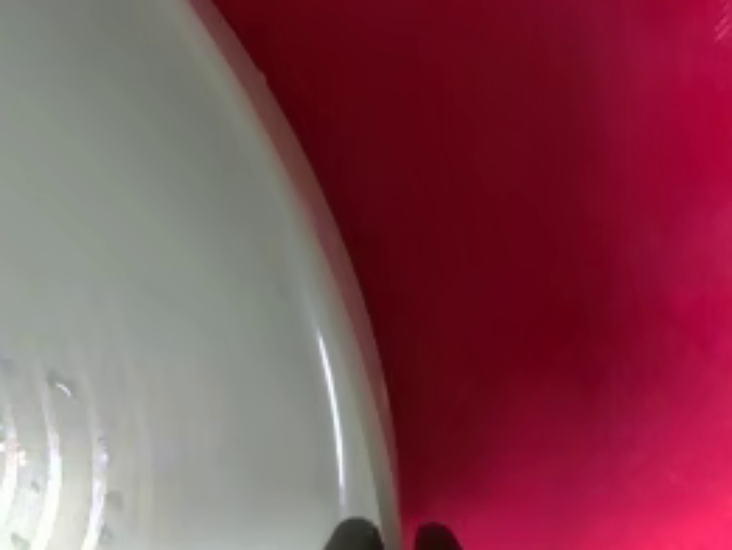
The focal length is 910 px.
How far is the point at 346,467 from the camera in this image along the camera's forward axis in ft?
0.35

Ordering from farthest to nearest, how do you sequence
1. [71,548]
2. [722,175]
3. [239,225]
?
[71,548], [239,225], [722,175]

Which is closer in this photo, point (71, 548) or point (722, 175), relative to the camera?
point (722, 175)

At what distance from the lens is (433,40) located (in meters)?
0.09

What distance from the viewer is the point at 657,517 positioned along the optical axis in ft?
0.32

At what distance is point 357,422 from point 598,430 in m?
0.03

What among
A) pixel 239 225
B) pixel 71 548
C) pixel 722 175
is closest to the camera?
pixel 722 175

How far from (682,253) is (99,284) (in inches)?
2.74

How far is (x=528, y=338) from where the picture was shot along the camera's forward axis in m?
0.10

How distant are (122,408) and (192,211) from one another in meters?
0.03

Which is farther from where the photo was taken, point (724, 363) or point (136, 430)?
point (136, 430)

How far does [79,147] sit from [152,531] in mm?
52

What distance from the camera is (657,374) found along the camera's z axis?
0.09m

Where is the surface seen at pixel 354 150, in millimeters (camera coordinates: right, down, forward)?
(-1, -13, 96)

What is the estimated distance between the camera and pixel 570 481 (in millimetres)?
99

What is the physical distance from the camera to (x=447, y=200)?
0.310 ft

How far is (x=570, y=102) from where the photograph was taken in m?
0.09

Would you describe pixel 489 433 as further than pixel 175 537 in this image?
No

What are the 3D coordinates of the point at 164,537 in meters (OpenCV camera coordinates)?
(-0.027, 0.035, 0.123)

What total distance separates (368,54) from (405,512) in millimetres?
53

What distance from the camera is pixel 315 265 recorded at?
4.02 inches

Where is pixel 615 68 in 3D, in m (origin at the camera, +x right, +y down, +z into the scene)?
(0.023, -0.019, 0.083)
